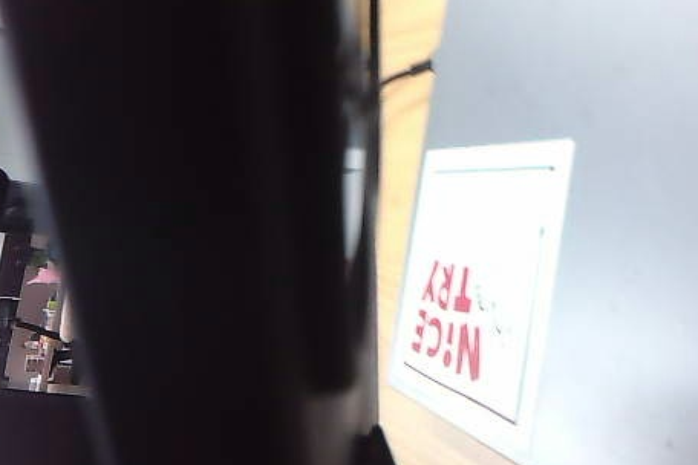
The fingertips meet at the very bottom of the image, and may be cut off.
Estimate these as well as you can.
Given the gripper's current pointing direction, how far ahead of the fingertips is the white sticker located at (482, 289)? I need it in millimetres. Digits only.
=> 117
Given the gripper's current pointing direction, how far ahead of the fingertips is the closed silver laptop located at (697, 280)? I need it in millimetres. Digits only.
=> 61
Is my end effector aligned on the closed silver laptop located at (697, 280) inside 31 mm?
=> No.
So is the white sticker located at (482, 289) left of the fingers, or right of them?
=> right
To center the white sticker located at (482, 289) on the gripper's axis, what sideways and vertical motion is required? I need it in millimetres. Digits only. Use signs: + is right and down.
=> (34, 68)
